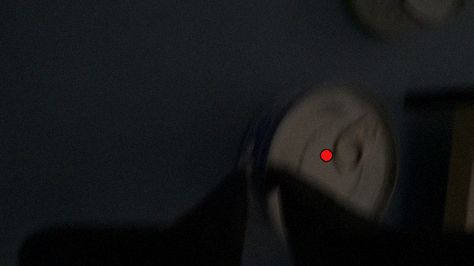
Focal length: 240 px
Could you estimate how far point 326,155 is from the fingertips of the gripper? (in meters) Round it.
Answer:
0.03
